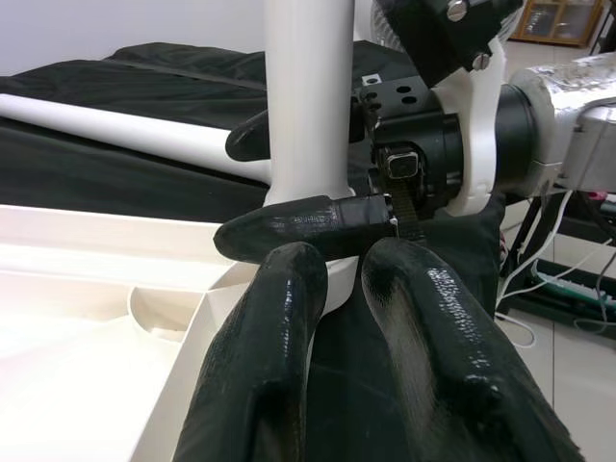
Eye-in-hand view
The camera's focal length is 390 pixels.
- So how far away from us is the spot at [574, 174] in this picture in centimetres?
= 16.3
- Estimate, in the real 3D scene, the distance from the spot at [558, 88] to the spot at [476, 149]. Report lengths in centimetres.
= 4.1
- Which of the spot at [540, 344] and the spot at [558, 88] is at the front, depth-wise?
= spot at [558, 88]
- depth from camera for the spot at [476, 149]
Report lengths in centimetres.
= 15.1
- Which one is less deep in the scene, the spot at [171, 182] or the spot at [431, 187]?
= spot at [431, 187]
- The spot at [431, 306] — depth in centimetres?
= 6.5
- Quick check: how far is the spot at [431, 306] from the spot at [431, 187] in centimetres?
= 10.4
